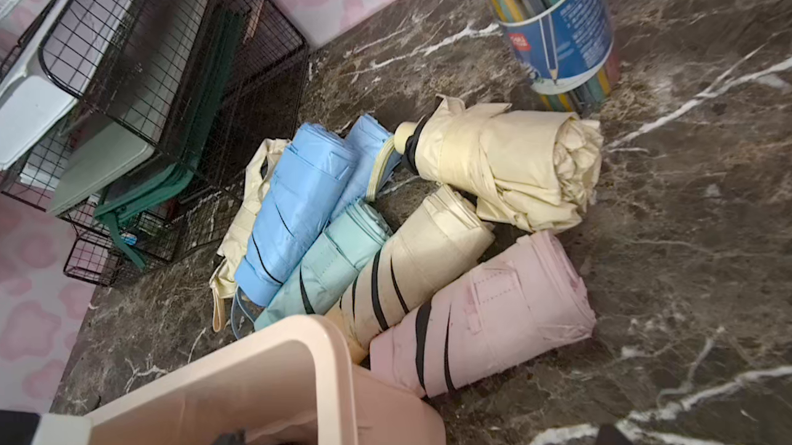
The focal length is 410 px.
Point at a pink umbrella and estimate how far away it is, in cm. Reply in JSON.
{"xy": [486, 311], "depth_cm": 25.4}
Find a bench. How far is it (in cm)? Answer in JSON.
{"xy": [767, 234], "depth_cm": 23.0}
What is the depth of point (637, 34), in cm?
32.5
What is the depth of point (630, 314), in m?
0.252
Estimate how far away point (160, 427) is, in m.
0.274
